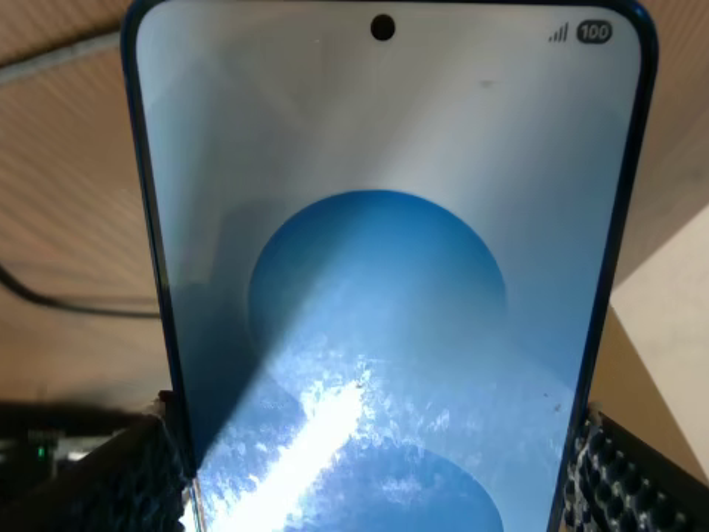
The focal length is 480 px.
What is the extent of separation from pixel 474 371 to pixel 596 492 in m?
0.03

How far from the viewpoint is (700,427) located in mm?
738

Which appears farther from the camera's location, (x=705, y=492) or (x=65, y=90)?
(x=65, y=90)

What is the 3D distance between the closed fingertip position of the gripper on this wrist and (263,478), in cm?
2.6

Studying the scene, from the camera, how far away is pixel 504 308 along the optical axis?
0.263 ft

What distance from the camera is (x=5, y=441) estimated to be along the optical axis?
43.2 cm

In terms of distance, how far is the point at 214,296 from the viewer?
0.277ft

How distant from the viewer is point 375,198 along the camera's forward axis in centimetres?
7.7

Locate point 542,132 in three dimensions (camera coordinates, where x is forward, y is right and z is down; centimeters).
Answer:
(7.1, 2.8, -2.0)

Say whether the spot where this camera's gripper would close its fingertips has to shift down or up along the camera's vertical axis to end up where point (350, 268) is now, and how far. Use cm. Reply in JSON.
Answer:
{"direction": "up", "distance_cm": 3.3}

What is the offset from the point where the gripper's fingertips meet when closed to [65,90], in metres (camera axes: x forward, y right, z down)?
(0.069, -0.101, -0.092)

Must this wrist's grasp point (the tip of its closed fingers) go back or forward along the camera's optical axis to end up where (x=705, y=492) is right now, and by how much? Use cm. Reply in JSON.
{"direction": "back", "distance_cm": 3.3}

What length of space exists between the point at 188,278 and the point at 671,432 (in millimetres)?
969

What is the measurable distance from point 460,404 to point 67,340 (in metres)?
0.34

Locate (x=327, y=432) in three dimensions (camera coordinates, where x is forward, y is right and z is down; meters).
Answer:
(0.094, -0.005, 0.032)

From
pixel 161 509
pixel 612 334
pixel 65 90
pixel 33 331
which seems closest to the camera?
pixel 161 509

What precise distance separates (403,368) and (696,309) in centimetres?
73.6

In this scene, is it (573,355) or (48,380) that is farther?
(48,380)

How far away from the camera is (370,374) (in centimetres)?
8.8

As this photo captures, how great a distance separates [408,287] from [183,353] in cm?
4.3

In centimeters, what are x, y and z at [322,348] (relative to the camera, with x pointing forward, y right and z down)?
(8.6, -0.6, 1.5)

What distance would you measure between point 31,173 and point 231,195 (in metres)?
0.16

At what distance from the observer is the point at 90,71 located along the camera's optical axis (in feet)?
0.53

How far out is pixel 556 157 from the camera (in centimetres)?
7.2

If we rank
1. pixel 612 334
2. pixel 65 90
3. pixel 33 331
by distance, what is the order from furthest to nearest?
pixel 612 334
pixel 33 331
pixel 65 90

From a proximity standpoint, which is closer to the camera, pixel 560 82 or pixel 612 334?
pixel 560 82

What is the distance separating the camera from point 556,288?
0.256 ft
